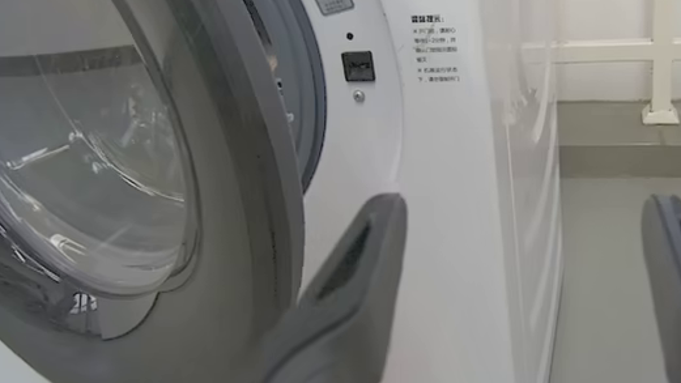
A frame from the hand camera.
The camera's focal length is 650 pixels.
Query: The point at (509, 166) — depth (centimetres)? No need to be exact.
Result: around 48cm
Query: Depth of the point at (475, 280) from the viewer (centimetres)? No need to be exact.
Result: around 49cm
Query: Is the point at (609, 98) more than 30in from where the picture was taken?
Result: yes
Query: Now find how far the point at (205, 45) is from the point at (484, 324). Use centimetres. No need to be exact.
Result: around 31cm
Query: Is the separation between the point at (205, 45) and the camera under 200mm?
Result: no
